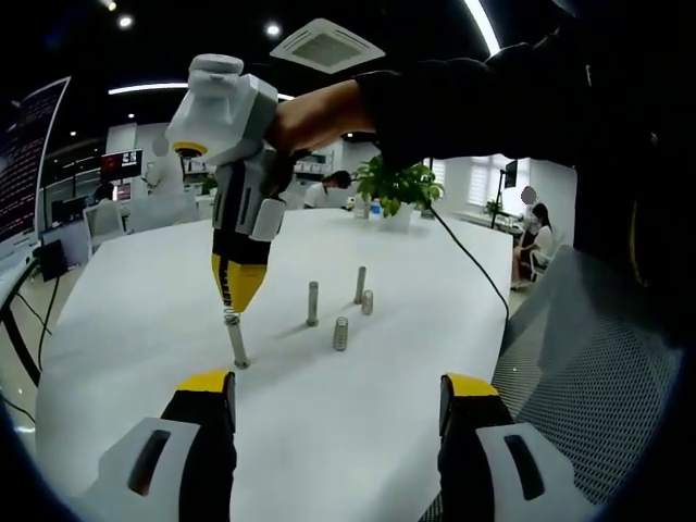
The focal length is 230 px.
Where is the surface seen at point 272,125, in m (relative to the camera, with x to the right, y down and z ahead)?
(-0.053, -0.109, 0.144)

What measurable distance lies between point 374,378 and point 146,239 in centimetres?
89.5

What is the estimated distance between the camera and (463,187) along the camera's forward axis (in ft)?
14.49

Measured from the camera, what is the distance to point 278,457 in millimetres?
124

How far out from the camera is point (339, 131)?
0.598 feet

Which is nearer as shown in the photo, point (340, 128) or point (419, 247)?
point (340, 128)

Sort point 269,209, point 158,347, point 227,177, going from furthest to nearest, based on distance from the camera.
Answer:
point 158,347 → point 227,177 → point 269,209

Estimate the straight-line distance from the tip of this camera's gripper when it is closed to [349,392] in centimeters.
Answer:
9.9

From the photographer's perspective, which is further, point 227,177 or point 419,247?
point 419,247

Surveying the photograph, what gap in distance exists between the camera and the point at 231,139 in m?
0.12

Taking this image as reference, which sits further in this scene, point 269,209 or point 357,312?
point 357,312

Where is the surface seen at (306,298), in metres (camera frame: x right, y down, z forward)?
(-0.058, 0.045, 0.361)

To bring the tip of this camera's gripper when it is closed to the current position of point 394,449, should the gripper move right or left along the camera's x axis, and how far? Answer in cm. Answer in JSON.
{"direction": "right", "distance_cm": 3.7}

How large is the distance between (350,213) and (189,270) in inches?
43.02

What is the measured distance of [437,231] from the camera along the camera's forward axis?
1100 millimetres

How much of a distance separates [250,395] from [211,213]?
3.06 metres

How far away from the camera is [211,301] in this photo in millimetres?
319

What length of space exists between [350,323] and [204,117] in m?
0.28

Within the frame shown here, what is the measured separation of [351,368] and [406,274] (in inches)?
12.27

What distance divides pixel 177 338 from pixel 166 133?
0.23 meters

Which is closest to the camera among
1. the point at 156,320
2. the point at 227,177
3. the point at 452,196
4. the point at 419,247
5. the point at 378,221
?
the point at 227,177

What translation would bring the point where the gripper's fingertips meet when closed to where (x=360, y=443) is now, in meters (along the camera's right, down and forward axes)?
(0.010, 0.078, 0.028)

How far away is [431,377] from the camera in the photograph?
0.21m

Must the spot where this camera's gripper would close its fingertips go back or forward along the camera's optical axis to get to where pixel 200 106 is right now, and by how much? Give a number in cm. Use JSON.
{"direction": "back", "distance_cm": 2.1}

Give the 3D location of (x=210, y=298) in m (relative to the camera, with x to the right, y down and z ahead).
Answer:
(-0.215, 0.046, 0.328)

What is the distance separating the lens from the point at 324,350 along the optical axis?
25.1 centimetres

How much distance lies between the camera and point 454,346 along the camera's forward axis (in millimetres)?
265
